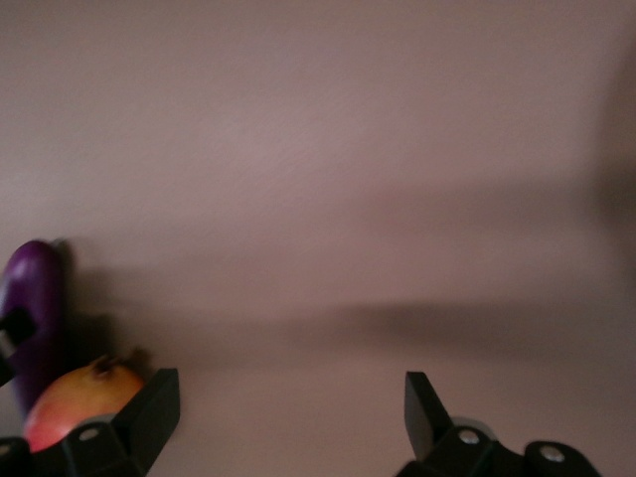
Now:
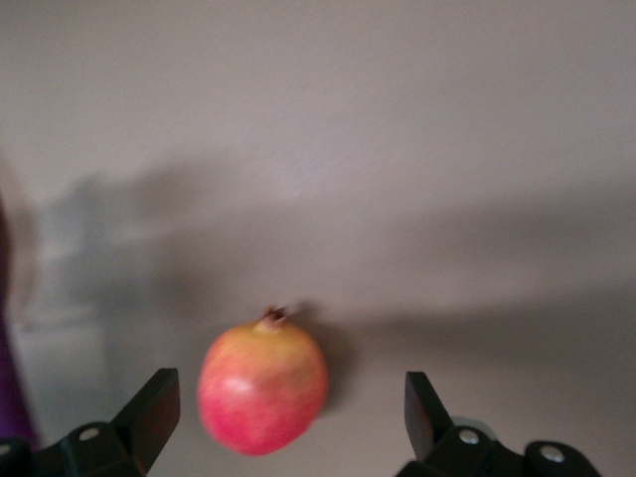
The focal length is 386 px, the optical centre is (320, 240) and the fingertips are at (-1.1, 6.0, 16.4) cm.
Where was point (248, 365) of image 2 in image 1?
[63, 414]
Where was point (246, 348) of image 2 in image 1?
[66, 399]
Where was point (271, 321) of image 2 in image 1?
[96, 374]
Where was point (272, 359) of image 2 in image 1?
[86, 409]
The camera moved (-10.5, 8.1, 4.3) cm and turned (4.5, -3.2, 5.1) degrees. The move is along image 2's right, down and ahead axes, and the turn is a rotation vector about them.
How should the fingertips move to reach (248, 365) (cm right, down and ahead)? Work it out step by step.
In image 1: (63, 414)
Lens distortion: small
Corrected for the turn = (63, 414) rotated by (-4.5, 3.2, -5.1) degrees = (101, 467)
Shift in x = 101 - 248 = -147 px
Pixels from centre = 101 - 320 = -219 px
Depth = (focal length * move right - pixels from centre * move ahead) / shift = (386 * (-10.5) - (-219) * 4.3) / (-147) = (-4053 - (-941.7)) / (-147) = -3111.3 / (-147) = 21.2 cm
Right of the camera = (x - centre x) * depth / focal length = (248 - 320) * 21.2 / 386 = -4.0 cm
Down from the camera = (y - centre y) * depth / focal length = (365 - 240) * 21.2 / 386 = 6.9 cm
From the fingertips = (right, down, depth) - fingertips = (-4.0, 6.9, 21.2) - (-1.1, 6.0, 16.4) = (-2.9, 0.9, 4.8) cm
Between the fingers? no
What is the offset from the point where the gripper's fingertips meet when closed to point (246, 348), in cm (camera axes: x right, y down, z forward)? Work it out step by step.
In image 1: (66, 399)
Lens distortion: small
Corrected for the turn = (66, 399) rotated by (-4.5, 3.2, -5.1) degrees = (103, 451)
Shift in x = 103 - 246 = -143 px
Pixels from centre = 103 - 320 = -217 px
Depth = (focal length * move right - pixels from centre * move ahead) / shift = (386 * (-10.5) - (-217) * 4.3) / (-143) = (-4053 - (-933.1)) / (-143) = -3119.9 / (-143) = 21.8 cm
Right of the camera = (x - centre x) * depth / focal length = (246 - 320) * 21.8 / 386 = -4.2 cm
Down from the camera = (y - centre y) * depth / focal length = (348 - 240) * 21.8 / 386 = 6.1 cm
From the fingertips = (right, down, depth) - fingertips = (-4.2, 6.1, 21.8) - (-1.1, 6.0, 16.4) = (-3.1, 0.1, 5.4) cm
Between the fingers? no
